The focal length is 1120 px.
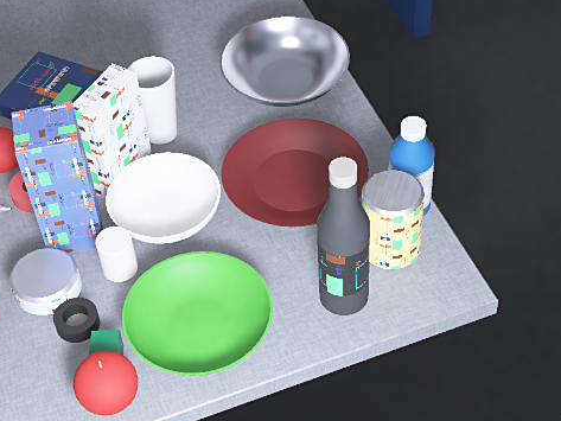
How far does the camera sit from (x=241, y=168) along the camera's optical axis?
1.504 m

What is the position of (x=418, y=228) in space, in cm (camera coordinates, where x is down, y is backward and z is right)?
(2.1, -135.4, 16.5)

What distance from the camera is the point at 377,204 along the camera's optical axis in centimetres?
132.2

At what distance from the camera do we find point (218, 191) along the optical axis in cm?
144.0

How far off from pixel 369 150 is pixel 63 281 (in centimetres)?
45.4

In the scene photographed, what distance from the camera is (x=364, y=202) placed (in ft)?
4.366

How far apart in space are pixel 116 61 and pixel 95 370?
23.41 inches

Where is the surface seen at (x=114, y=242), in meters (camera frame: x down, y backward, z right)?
(0.039, -1.372, -0.204)

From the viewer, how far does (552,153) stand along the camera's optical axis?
259.6cm

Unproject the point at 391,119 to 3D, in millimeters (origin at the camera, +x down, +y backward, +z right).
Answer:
(-219, -2693, 267)

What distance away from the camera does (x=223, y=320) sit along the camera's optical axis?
53.27 inches

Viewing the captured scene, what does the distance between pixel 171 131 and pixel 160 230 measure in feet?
0.547

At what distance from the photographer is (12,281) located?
136.8 centimetres

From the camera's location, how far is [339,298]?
1.329 metres

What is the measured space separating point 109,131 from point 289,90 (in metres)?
0.309

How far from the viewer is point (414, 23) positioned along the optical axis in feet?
9.293
